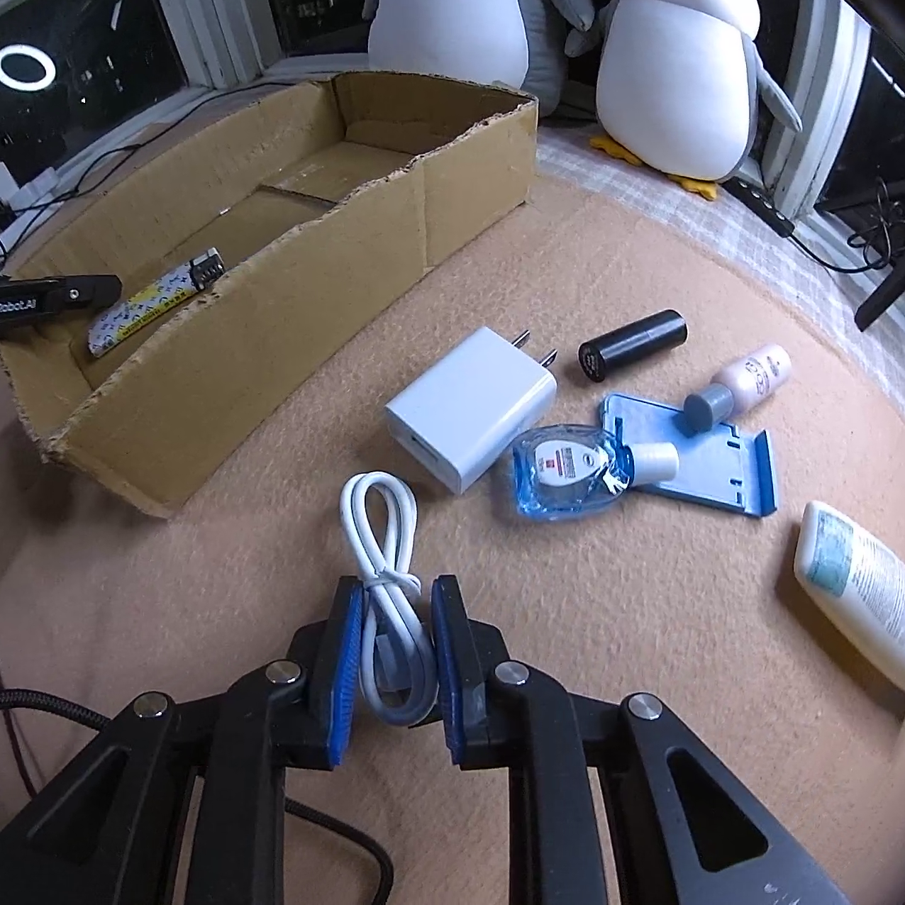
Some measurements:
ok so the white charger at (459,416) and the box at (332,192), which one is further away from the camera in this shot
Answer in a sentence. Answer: Checking the white charger at (459,416) against the box at (332,192), the farther from the camera turns out to be the box.
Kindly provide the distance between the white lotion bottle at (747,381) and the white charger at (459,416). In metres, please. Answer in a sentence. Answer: From the white lotion bottle at (747,381) to the white charger at (459,416) it is 0.118 metres.
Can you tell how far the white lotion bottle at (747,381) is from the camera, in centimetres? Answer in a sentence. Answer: The white lotion bottle at (747,381) lies at roughly 12.6 centimetres from the camera.
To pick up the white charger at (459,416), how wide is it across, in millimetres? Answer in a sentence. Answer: The physical width of the white charger at (459,416) comes out to 34 millimetres.
